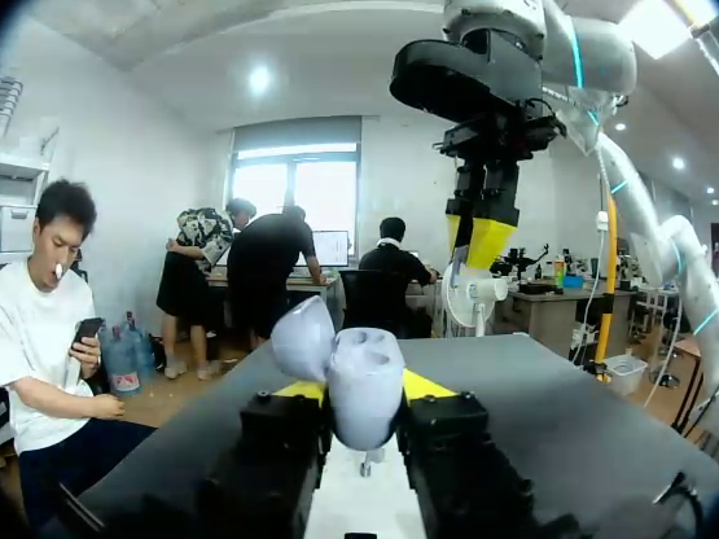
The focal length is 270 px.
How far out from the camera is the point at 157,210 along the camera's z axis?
2.157 meters

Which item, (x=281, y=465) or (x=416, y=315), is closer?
(x=281, y=465)

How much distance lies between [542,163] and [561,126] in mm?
3408

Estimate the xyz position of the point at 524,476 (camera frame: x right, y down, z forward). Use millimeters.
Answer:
(163, 208, 175)

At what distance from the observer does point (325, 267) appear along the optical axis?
8.306ft

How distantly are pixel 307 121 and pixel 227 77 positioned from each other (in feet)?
3.900

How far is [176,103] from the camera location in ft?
6.577

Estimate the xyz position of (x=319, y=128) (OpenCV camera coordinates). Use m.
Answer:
(-0.474, -1.640, 2.865)

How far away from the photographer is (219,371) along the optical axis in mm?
1908

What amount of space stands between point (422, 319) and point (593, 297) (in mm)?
1372

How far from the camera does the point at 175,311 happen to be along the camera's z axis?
5.247 feet

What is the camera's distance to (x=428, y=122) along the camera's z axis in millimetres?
2740

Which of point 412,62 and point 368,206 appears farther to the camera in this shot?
point 368,206

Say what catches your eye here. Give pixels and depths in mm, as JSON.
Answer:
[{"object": "open case", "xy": [347, 372], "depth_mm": 90}]

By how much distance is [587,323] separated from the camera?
1309 mm

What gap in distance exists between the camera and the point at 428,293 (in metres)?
2.296

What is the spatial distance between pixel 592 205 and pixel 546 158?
2.890ft

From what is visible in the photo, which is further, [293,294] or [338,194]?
[338,194]
